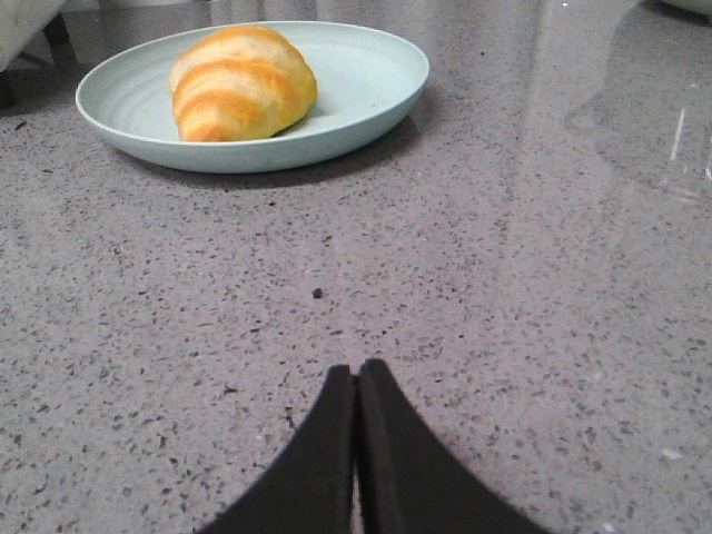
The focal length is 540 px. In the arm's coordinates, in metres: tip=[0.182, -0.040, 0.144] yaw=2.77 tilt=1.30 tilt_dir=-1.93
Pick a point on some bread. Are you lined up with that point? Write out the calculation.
Bread: at (243, 83)
Where the gripper would land if lowered vertically: (374, 502)
Error right in the image ≈ -0.058 m
Error up in the image ≈ 0.208 m
Image right, in the arm's axes = (cos(yaw), sin(yaw)) = (cos(2.77), sin(2.77)) = (-0.932, 0.363)
Image up, in the arm's axes = (-sin(yaw), cos(yaw)) = (-0.363, -0.932)
Move = error right · image right + error up · image up = -0.058 · (-0.932, 0.363) + 0.208 · (-0.363, -0.932) = (-0.021, -0.215) m
New position = tip + move = (0.182, -0.040) + (-0.021, -0.215) = (0.161, -0.255) m
Distance to move = √((-0.021)² + (-0.215)²) = 0.216 m
Lined up (within 0.02 m)? 0.216 ≥ 0.02, so no
